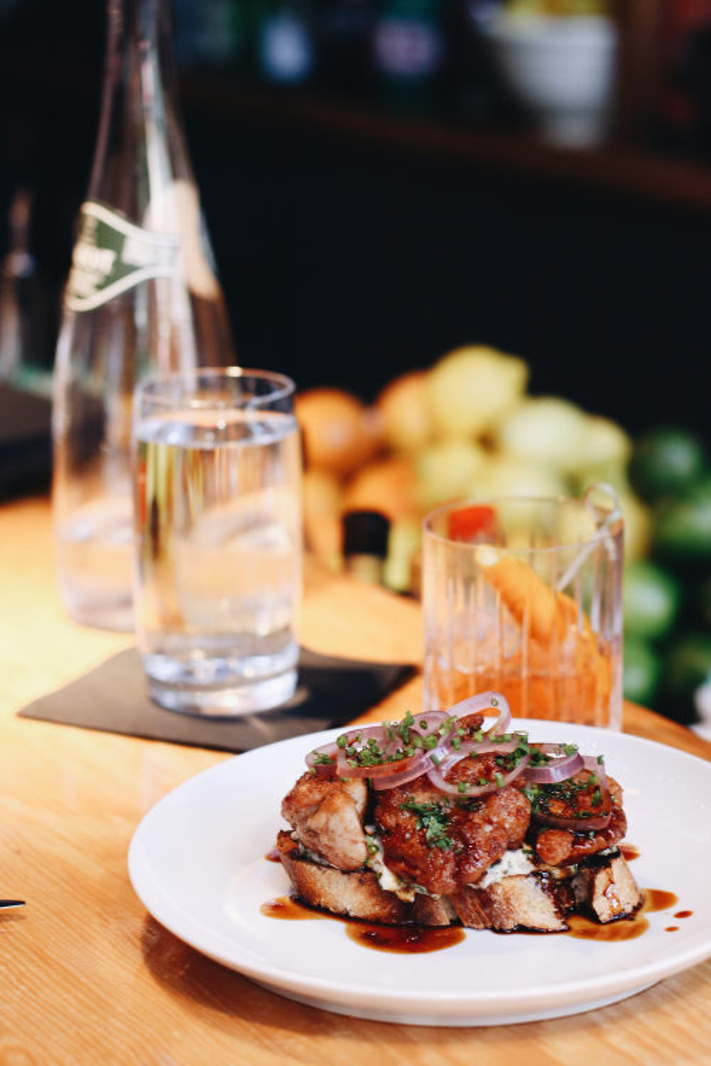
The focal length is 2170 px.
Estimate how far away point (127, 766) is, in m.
0.890
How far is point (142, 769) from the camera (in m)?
0.888
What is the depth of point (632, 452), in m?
1.378
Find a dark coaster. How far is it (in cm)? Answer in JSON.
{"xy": [241, 734], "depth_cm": 90.9}
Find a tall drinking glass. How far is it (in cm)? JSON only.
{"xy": [218, 537], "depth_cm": 92.5}
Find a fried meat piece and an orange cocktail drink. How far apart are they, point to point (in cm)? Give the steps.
Fried meat piece: at (447, 833), depth: about 74.0 cm
Orange cocktail drink: at (525, 606), depth: about 87.9 cm
Difference across the image: about 8.2 cm
Depth difference = 87.9 - 74.0 = 13.9 cm
Total distance = sqrt(difference across the image^2 + depth difference^2) = sqrt(8.2^2 + 13.9^2) = 16.1 cm
